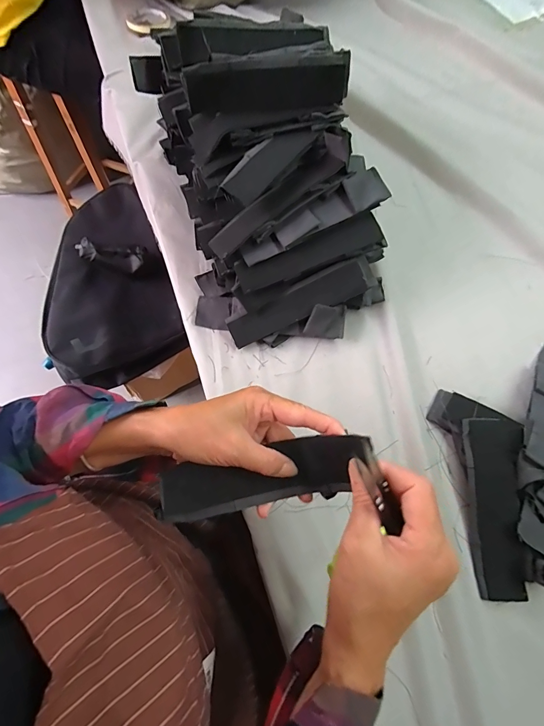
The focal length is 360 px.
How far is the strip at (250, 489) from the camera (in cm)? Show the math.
Edge pixels: (160, 496), (373, 454)
Real size ≈ 17.3 cm
Size in pixels = √((373 − 160)² + (496 − 454)²) = 217 px
Depth = focal length × real size ÷ size in pixels = 360 × 17.3 ÷ 217 = 28.7 cm
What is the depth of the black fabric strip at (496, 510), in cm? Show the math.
Edge pixels: (490, 417), (503, 602)
Real size ≈ 20.2 cm
Size in pixels = √((503 − 490)² + (602 − 417)²) = 185 px
Depth = focal length × real size ÷ size in pixels = 360 × 20.2 ÷ 185 = 39.3 cm
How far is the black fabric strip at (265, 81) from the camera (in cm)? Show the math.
Edge pixels: (182, 84), (348, 80)
Real size ≈ 19.5 cm
Size in pixels = √((348 − 182)² + (84 − 80)²) = 166 px
Depth = focal length × real size ÷ size in pixels = 360 × 19.5 ÷ 166 = 42.3 cm
